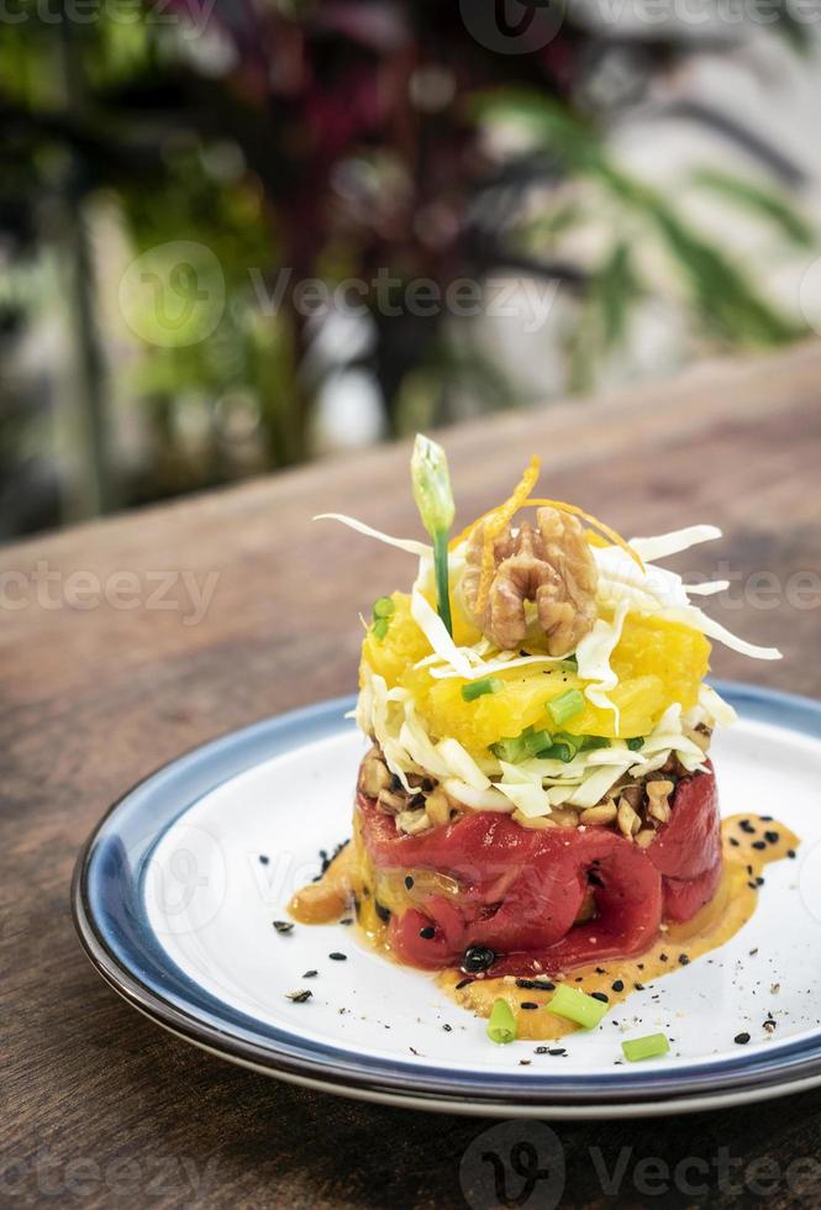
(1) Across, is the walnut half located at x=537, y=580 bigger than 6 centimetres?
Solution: no
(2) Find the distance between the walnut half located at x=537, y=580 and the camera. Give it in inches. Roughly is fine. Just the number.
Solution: 16
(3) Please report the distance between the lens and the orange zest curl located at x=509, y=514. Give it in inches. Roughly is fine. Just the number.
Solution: 16
